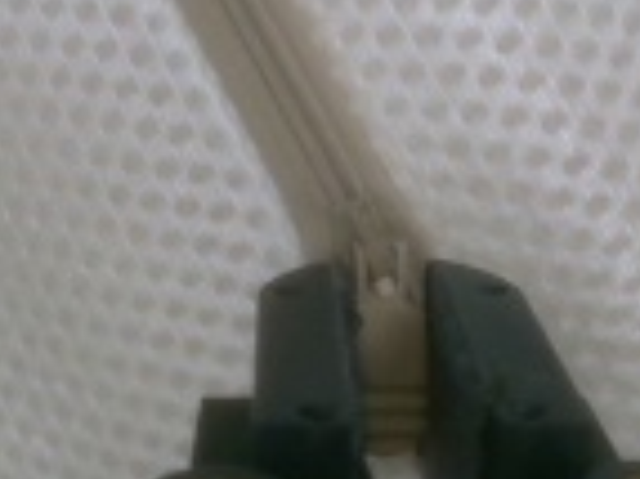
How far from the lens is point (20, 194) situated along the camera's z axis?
10.4 cm

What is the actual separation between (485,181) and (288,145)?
0.79 inches

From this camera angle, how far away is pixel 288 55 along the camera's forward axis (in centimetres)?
10.1

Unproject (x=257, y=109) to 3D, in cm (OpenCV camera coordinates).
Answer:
(-0.6, -1.3, 10.0)

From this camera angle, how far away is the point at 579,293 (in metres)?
0.100

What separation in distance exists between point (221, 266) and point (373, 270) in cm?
1.5

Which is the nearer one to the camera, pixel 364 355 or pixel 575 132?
pixel 364 355

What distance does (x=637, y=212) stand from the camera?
0.103m

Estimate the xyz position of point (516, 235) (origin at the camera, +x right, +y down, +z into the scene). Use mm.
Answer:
(20, 0, 100)

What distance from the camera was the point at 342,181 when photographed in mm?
98

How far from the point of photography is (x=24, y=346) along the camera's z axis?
10.6cm

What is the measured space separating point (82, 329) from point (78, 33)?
3.1 cm

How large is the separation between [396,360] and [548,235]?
0.069 feet

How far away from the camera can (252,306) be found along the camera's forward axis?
0.319ft

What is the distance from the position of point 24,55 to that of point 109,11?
1.0cm

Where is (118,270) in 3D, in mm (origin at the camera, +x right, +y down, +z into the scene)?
(-21, 3, 100)

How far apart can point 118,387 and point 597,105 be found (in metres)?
0.066

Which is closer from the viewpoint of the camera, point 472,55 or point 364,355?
point 364,355

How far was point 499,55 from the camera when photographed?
0.119 metres

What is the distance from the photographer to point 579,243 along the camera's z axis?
0.100 metres
